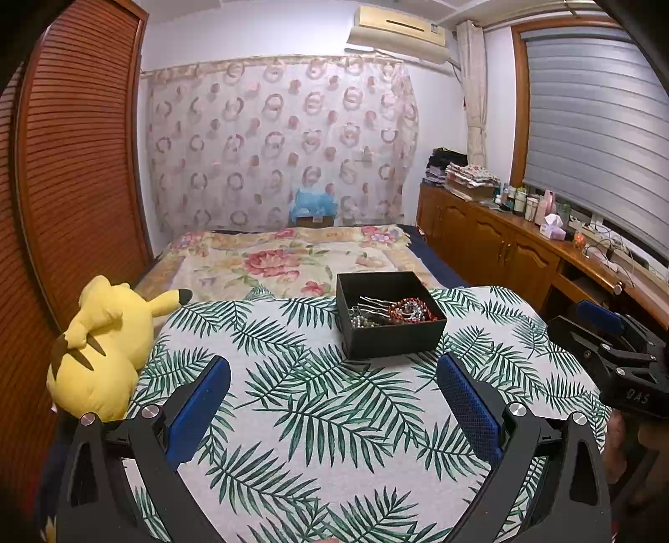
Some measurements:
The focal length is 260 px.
The distance from the camera to the spot at pixel <349, 108> is 175 cm.
Of the spot at pixel <357, 367> and the spot at pixel <375, 157>, the camera is closer to the spot at pixel <357, 367>.
The distance of the spot at pixel <357, 367> from the spot at pixel <444, 294> is about 25 cm.
The range from the camera to the spot at pixel <251, 234> is 145 cm.
